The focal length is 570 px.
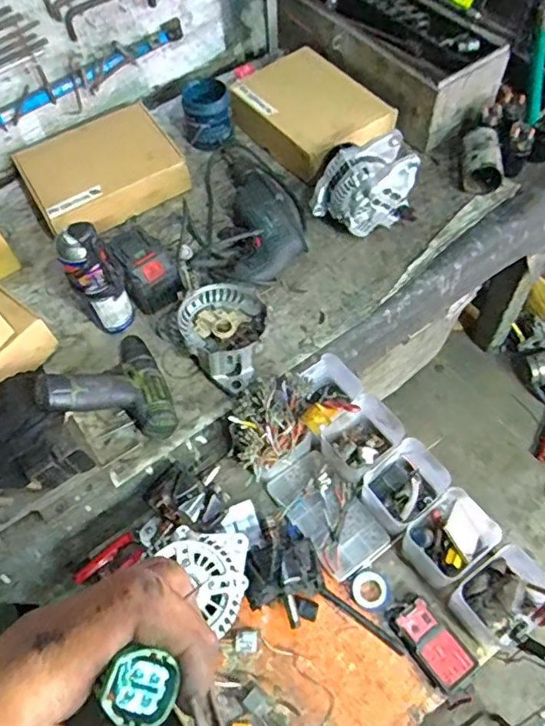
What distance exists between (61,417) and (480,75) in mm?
963

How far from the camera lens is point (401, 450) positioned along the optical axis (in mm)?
811

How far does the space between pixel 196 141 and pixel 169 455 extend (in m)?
0.652

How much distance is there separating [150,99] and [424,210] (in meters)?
0.661

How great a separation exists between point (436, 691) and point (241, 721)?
10.02 inches

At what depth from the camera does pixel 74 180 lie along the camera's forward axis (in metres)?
1.026

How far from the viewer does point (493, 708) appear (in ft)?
3.740

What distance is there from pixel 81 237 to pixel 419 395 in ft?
3.356

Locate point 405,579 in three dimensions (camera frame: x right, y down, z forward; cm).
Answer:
(18.8, 30.6, 79.9)

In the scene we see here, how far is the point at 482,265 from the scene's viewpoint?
104.2 cm

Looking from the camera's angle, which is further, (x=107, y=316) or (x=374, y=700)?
(x=107, y=316)

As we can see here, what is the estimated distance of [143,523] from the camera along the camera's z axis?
0.858 meters

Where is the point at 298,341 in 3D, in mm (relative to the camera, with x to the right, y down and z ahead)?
(42, -36, 926)

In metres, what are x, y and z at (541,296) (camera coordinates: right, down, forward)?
(0.710, -0.175, 1.491)

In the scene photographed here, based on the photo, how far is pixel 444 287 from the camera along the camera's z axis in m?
1.012

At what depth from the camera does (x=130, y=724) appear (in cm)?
17.8

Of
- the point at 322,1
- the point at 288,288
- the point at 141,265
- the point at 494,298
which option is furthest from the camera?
the point at 494,298

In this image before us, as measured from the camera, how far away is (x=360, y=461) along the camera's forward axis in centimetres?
77.8

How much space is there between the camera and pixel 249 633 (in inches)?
30.13

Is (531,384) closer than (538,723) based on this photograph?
No

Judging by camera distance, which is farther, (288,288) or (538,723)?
(288,288)

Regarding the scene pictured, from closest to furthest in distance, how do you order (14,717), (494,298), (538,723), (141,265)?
(14,717) → (538,723) → (141,265) → (494,298)

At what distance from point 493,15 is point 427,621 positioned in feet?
3.558
